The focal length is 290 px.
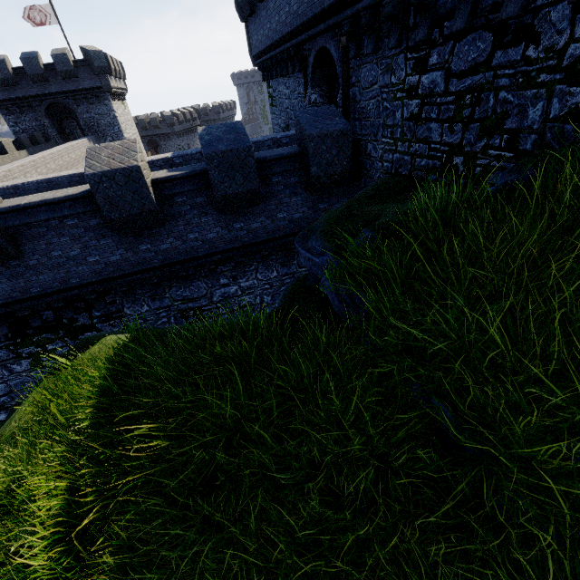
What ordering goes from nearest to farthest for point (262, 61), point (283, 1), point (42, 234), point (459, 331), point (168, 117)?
1. point (459, 331)
2. point (42, 234)
3. point (283, 1)
4. point (262, 61)
5. point (168, 117)

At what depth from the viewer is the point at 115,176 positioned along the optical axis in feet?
24.5

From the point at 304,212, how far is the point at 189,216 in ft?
12.5

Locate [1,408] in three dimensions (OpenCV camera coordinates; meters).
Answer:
(-11.20, 4.59, 11.25)

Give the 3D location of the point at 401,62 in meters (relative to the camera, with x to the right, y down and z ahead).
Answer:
(2.60, -5.27, 6.74)

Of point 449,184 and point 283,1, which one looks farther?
point 283,1

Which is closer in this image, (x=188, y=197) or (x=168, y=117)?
(x=188, y=197)

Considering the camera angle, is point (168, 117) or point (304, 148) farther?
point (168, 117)

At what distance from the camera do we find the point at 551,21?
394cm

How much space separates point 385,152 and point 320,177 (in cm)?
199

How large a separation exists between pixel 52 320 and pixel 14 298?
148cm

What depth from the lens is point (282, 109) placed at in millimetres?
16219

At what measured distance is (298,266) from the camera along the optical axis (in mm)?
11789

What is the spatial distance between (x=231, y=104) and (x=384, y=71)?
7855cm

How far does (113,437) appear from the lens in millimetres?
3389

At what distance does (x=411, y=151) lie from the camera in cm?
721

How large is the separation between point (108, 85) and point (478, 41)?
35.5 m

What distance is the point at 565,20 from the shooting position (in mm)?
3795

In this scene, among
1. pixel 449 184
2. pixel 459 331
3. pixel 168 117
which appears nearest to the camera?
pixel 459 331

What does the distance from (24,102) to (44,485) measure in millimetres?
38691

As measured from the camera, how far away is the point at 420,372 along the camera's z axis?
8.97ft

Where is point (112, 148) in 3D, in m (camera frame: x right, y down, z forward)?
(-4.82, -3.86, 7.89)

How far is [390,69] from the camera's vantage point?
7.17 m
